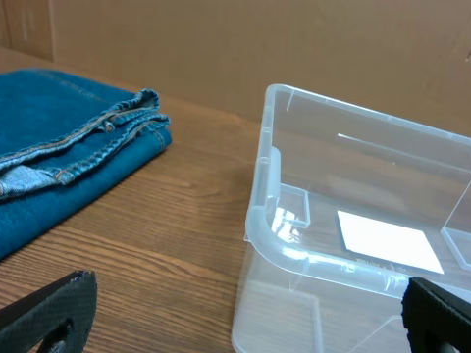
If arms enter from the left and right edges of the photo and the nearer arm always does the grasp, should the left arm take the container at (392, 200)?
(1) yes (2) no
(2)
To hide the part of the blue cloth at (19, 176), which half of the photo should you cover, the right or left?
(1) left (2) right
(1)
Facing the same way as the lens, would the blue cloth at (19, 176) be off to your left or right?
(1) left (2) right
(1)
